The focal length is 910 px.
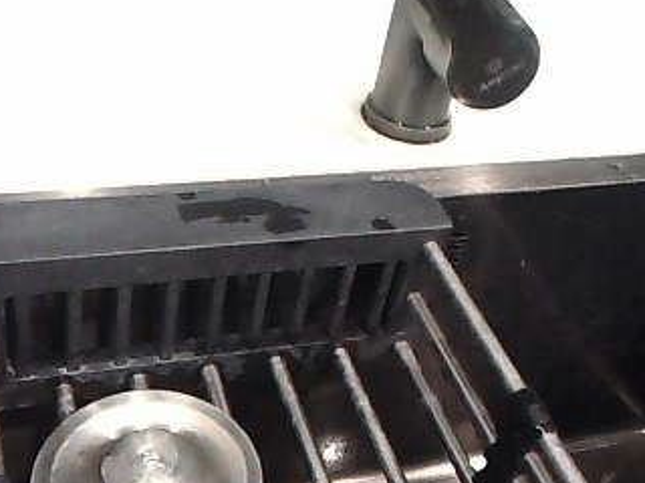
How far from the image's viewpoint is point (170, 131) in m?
0.438

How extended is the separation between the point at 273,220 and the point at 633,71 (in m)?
0.313

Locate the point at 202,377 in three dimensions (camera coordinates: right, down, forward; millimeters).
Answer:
(-54, 61, 412)

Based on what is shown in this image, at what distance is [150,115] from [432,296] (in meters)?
0.163

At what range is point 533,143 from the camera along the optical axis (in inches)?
19.44

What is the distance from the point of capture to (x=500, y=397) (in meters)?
0.355

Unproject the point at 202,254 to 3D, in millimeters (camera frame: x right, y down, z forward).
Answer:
(-49, 5, 370)

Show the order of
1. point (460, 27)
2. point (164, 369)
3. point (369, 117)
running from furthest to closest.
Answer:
point (369, 117) > point (164, 369) > point (460, 27)

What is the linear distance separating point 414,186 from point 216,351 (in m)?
0.118

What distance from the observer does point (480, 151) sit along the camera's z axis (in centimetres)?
47.5

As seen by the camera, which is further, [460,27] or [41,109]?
[41,109]

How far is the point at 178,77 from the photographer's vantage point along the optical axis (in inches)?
18.79

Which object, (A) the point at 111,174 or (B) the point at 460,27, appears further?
(A) the point at 111,174

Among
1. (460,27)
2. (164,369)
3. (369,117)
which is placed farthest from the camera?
(369,117)

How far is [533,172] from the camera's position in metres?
0.459

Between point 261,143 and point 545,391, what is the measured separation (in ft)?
0.792

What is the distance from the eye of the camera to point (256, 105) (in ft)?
1.538

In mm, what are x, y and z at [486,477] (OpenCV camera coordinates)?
(66, 95, 371)

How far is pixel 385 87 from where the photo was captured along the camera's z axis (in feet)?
1.502

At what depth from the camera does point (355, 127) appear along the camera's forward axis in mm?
467

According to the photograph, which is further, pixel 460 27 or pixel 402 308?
pixel 402 308

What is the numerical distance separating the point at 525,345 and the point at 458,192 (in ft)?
0.423

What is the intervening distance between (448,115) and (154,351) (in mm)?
192
